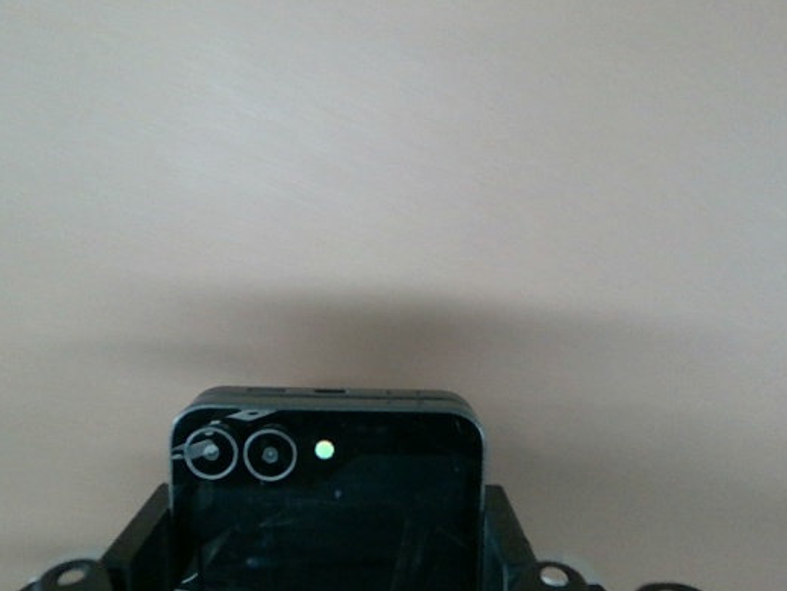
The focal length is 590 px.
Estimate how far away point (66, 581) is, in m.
0.108
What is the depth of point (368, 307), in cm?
21.8
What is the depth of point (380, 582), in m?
0.132
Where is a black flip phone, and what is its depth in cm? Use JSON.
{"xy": [327, 505], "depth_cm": 13.1}
